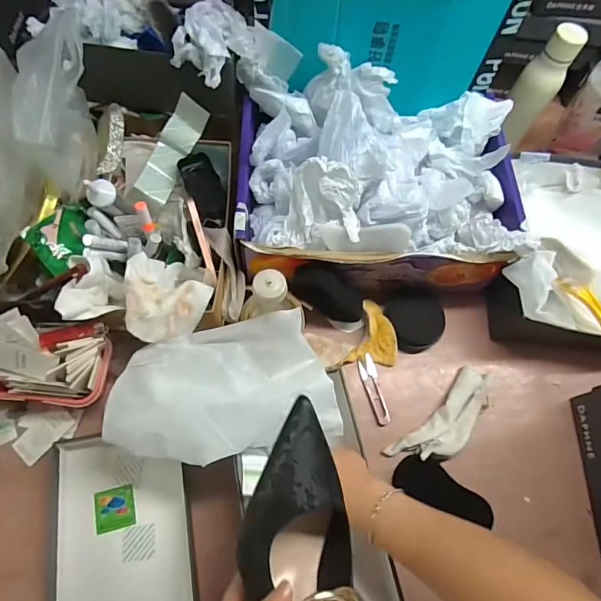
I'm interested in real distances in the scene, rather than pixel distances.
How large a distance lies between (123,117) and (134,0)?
18.5 cm

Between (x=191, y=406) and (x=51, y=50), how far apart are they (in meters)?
0.438

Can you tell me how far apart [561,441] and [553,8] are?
2.249 feet

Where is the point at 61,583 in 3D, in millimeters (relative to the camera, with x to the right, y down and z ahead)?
(-284, 337, 509)

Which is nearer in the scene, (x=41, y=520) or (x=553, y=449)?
(x=41, y=520)

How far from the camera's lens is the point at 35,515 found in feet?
1.803

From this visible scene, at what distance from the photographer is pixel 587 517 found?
0.578 m

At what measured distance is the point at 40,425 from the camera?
0.586 meters

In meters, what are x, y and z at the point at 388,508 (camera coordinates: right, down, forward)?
(0.082, 0.194, 0.399)

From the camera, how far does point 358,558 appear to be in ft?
1.787

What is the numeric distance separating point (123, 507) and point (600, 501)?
62.7 cm

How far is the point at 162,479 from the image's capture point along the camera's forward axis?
573 mm

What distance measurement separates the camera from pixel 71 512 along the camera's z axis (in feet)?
1.804

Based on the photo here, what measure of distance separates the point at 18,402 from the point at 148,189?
1.149 ft

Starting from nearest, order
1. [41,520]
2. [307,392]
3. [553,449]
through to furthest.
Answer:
[307,392] → [41,520] → [553,449]

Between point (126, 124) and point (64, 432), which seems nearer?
point (64, 432)

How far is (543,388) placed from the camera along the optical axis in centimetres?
65.7

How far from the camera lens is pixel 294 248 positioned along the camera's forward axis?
568 mm

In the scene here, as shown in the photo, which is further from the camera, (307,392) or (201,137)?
(201,137)

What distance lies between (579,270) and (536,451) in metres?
0.265

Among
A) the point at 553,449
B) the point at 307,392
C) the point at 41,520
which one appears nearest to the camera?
the point at 307,392

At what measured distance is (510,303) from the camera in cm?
66.8

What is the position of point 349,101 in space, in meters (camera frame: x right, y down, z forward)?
(0.064, -0.261, 0.561)
